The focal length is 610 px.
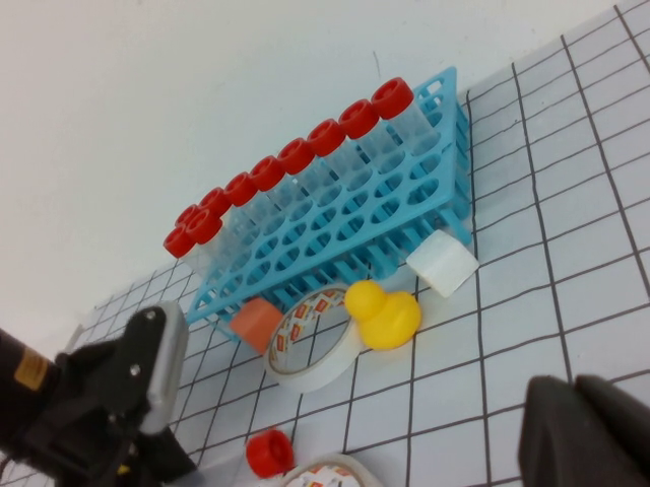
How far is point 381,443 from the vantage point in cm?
34.9

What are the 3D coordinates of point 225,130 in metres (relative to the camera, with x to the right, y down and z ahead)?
(-0.097, -0.130, 0.653)

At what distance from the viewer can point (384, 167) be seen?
18.61 inches

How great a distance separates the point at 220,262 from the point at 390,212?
0.522 feet

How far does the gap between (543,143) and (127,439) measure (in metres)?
0.345

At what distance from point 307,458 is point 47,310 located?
2.039 feet

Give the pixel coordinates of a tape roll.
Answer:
(309, 373)

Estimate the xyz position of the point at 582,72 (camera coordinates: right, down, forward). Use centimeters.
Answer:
(20.7, -14.1, 48.4)

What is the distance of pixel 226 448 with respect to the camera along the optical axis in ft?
1.424

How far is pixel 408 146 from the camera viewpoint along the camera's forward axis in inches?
18.16

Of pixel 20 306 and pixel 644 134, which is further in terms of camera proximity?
pixel 20 306

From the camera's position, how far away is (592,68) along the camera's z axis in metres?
0.479

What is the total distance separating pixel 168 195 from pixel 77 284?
217mm

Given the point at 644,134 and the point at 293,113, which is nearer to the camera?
the point at 644,134

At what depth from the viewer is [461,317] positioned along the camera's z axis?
37.9 cm

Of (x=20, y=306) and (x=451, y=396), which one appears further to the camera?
(x=20, y=306)

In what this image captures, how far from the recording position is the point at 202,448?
1.484 feet

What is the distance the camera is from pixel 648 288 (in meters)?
0.312
